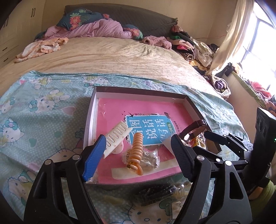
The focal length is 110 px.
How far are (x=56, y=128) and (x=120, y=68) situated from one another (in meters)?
0.370

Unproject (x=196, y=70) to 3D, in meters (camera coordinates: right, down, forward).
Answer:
(0.977, -0.661, 1.478)

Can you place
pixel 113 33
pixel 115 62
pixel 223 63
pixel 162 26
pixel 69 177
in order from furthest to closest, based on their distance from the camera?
pixel 162 26 → pixel 223 63 → pixel 113 33 → pixel 115 62 → pixel 69 177

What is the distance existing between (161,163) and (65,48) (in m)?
0.890

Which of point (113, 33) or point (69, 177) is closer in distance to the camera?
point (69, 177)

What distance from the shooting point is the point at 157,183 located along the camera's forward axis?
0.520 feet

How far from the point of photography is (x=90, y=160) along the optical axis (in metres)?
0.072

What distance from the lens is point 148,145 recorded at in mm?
212

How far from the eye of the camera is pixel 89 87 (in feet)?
0.978

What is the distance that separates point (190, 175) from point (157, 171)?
0.129 meters

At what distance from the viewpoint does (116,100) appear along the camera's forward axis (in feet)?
0.939

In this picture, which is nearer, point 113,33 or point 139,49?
point 139,49

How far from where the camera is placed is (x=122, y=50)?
2.232 feet

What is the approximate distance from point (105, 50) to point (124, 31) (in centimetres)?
82.0

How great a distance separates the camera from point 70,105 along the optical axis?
22.8 centimetres

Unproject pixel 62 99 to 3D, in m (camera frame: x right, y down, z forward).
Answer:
(-0.204, -0.029, 0.234)

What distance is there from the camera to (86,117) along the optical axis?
22.0 centimetres
